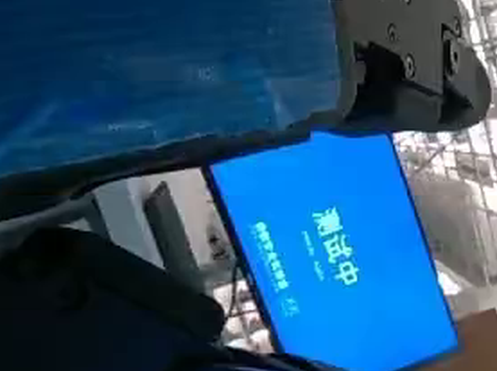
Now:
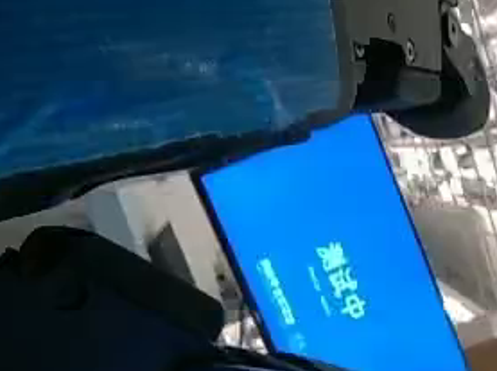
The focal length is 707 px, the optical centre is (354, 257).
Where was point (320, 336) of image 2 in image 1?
[312, 300]
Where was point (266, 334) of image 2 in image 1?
[259, 299]
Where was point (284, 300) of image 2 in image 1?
[277, 264]
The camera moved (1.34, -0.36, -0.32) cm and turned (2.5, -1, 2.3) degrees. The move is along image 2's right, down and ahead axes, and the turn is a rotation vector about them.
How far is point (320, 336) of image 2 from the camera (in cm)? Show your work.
Same point in image 1: (312, 300)
Lens distortion: small
Without the rotation = (312, 300) rotated by (-2.5, 1, -2.3) degrees = (327, 332)
Parallax in x = 327 - 320 = 7 px, too small to triangulate
Depth ≈ 130.5 cm
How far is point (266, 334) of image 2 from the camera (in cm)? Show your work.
Same point in image 1: (259, 299)
Lens distortion: small
Without the rotation = (259, 299) rotated by (-2.5, 1, -2.3) degrees = (274, 333)
Parallax in x = 274 - 266 = 8 px, too small to triangulate
Depth ≈ 128.8 cm
